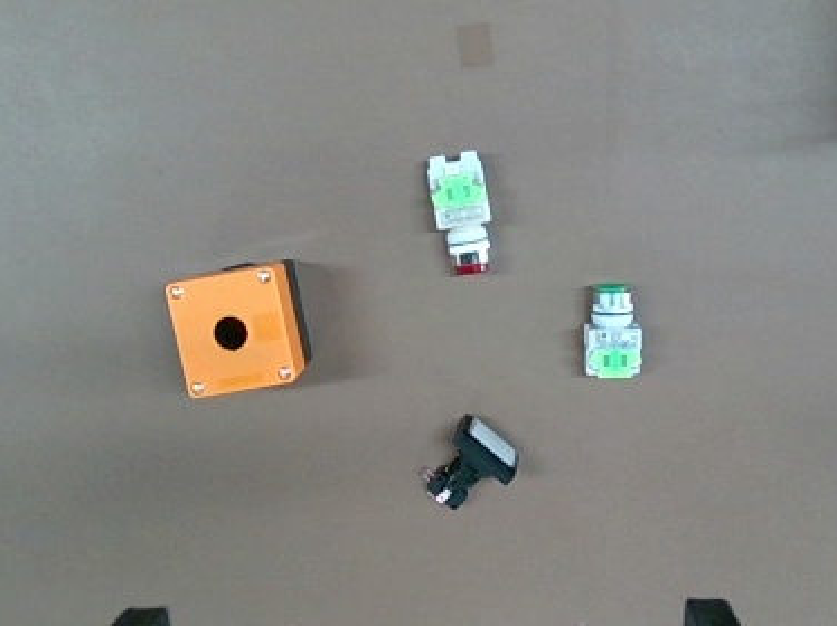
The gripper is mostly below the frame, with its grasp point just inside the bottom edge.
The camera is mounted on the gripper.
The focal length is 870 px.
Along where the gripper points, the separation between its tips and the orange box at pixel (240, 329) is 0.398m.
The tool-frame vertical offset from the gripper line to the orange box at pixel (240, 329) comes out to 0.005m up.
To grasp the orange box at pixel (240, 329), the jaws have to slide left.
